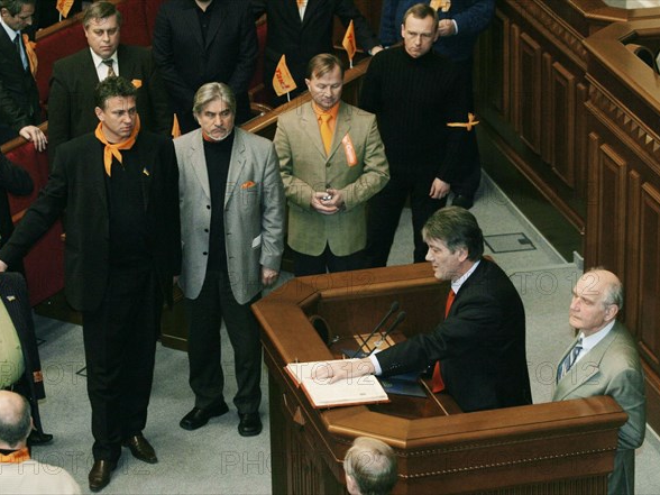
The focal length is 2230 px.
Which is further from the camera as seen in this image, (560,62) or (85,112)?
(560,62)

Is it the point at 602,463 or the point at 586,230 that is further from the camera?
the point at 586,230

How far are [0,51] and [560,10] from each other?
3165 mm

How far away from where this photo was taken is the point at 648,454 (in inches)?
394

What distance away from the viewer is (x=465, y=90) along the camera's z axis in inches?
440

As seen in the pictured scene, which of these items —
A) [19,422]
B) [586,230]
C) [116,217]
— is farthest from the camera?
[586,230]

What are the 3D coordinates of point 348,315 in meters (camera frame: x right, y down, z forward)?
(0.07, 0.27, 8.84)

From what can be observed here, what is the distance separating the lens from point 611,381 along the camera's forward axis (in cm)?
745

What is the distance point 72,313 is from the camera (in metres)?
12.2

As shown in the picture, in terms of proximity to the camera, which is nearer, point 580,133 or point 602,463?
point 602,463

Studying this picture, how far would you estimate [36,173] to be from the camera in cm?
1158

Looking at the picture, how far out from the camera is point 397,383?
325 inches

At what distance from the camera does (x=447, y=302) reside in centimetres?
842

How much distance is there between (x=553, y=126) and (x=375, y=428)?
6215 millimetres

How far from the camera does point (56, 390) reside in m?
11.2

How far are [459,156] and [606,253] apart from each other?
0.91 m

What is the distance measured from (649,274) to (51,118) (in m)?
2.97

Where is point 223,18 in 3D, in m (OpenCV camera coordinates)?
(-0.56, -1.20, 11.75)

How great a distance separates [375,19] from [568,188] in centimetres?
343

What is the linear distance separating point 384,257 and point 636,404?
424 centimetres

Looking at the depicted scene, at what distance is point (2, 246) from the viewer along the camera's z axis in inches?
406

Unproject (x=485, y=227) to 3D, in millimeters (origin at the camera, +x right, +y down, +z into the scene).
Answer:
(933, -121, 13399)

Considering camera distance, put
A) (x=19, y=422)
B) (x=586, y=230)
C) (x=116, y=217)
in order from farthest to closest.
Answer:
(x=586, y=230), (x=116, y=217), (x=19, y=422)
